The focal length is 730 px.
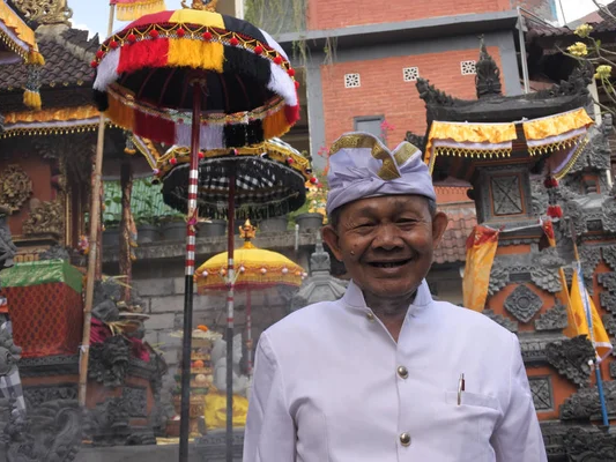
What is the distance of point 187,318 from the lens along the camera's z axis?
527 cm

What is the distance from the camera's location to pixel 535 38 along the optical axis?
642 inches

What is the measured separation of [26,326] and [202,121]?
4790 mm

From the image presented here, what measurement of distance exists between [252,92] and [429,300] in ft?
14.7

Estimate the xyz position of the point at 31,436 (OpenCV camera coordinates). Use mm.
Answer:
(-2353, 1748, 6149)

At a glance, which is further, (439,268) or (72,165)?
(439,268)

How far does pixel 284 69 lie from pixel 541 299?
17.6ft

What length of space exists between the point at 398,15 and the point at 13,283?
10838 millimetres

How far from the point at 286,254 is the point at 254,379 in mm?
12047

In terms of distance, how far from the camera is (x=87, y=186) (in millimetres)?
12658

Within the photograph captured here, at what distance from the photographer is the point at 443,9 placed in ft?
54.4

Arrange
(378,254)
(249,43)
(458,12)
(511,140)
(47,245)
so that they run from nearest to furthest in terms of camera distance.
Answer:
1. (378,254)
2. (249,43)
3. (511,140)
4. (47,245)
5. (458,12)

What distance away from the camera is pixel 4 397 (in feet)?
22.1

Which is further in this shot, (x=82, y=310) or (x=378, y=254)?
(x=82, y=310)

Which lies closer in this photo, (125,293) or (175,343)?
(125,293)

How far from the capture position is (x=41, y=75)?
36.9 feet

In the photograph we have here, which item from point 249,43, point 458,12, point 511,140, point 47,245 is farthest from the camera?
point 458,12

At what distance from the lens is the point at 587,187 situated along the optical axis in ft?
42.4

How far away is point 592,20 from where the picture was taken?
61.8 feet

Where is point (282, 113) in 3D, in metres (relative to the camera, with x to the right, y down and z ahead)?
(-0.22, -1.01, 6.25)

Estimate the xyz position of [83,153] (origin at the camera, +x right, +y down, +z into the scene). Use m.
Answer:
(-3.71, -1.29, 11.95)

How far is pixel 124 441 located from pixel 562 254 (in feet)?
23.2

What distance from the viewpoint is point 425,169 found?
219 centimetres
